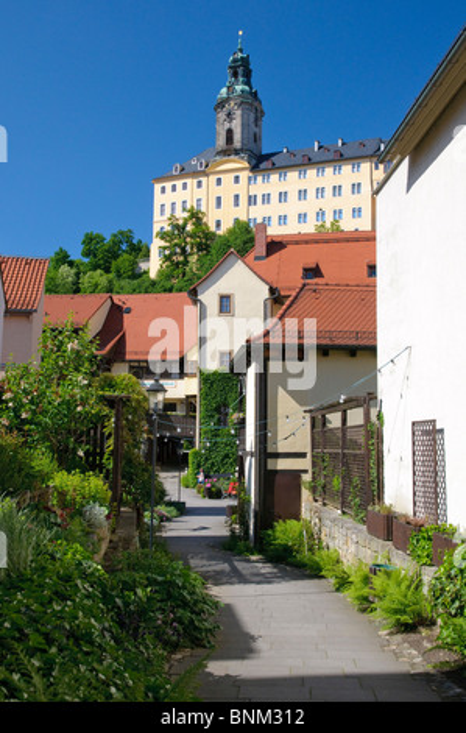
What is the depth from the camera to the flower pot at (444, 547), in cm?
681.4
